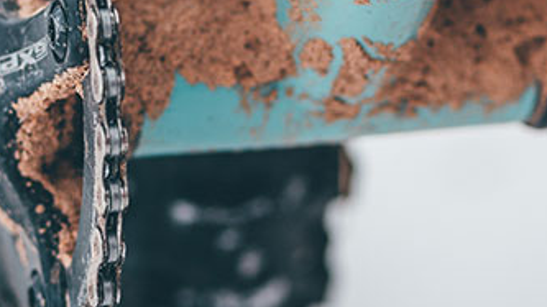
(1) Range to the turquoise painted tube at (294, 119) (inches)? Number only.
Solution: 16.9
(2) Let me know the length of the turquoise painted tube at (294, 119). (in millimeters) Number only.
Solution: 95
